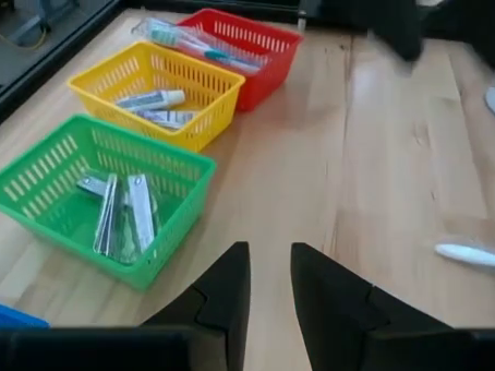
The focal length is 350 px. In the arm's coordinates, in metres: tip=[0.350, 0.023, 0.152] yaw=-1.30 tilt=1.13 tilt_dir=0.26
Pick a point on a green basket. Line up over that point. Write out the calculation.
Green basket: pixel (32, 190)
Spot straight below the gripper: below the image
Gap right in the image ≈ -0.186 m
Gap up in the image ≈ 0.153 m
Image right, in the arm's axes = (cos(yaw), sin(yaw)) = (cos(-1.30), sin(-1.30)) = (0.267, -0.964)
Image up, in the arm's axes = (-sin(yaw), cos(yaw)) = (0.964, 0.267)
Move = gap right × image right + gap up × image up = -0.186 × (0.267, -0.964) + 0.153 × (0.964, 0.267) = (0.098, 0.220) m
Goal = tip + move = (0.350, 0.023) + (0.098, 0.220) = (0.448, 0.243) m
Distance to move = √(0.098² + 0.220²) = 0.241 m
Already lined up (within 0.02 m)? 0.241 ≥ 0.02, so no
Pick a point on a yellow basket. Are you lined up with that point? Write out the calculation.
Yellow basket: pixel (147, 69)
Spot straight below the gripper: below the image
Gap right in the image ≈ -0.120 m
Gap up in the image ≈ 0.350 m
Image right, in the arm's axes = (cos(yaw), sin(yaw)) = (cos(-1.30), sin(-1.30)) = (0.267, -0.964)
Image up, in the arm's axes = (-sin(yaw), cos(yaw)) = (0.964, 0.267)
Move = gap right × image right + gap up × image up = -0.120 × (0.267, -0.964) + 0.350 × (0.964, 0.267) = (0.305, 0.209) m
Goal = tip + move = (0.350, 0.023) + (0.305, 0.209) = (0.655, 0.232) m
Distance to move = √(0.305² + 0.209²) = 0.370 m
Lined up (within 0.02 m)? 0.370 ≥ 0.02, so no
